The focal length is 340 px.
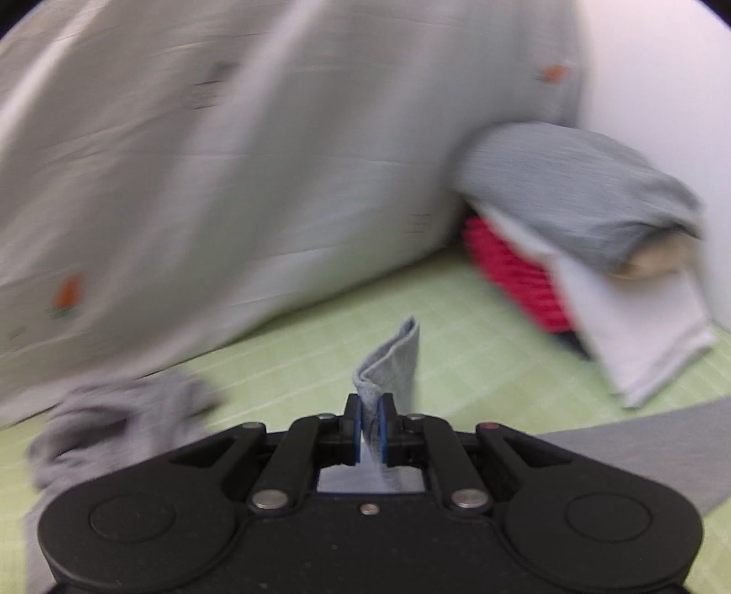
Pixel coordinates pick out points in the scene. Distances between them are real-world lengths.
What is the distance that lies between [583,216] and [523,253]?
0.10 m

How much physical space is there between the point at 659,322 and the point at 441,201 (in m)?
0.30

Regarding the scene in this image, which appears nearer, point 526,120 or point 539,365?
point 539,365

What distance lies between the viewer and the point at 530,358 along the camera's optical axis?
321mm

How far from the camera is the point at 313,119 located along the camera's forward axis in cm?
28.7

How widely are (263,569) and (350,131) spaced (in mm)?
352

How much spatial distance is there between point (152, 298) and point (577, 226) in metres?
0.44

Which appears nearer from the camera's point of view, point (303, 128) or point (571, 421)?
point (571, 421)

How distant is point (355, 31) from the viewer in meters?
0.24

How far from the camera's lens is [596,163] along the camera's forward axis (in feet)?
0.85

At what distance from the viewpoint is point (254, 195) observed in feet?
1.02

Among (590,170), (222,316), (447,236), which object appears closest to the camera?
(590,170)

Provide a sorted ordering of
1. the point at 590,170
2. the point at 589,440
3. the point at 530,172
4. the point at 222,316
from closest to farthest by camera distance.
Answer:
the point at 589,440
the point at 590,170
the point at 530,172
the point at 222,316

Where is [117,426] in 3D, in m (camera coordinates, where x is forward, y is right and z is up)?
(0.283, -0.284, -0.122)

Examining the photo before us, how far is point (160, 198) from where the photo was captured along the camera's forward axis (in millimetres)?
271

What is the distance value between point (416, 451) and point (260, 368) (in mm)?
307

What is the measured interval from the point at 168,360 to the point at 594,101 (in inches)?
27.92

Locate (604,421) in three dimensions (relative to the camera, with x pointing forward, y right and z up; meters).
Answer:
(0.244, 0.208, -0.094)

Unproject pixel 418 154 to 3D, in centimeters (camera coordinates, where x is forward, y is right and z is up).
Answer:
(34.7, 5.1, 18.2)

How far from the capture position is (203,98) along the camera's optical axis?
236 mm

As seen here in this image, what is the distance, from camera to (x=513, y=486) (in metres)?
0.06

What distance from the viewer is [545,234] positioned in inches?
11.19

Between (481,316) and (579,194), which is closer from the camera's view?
(579,194)
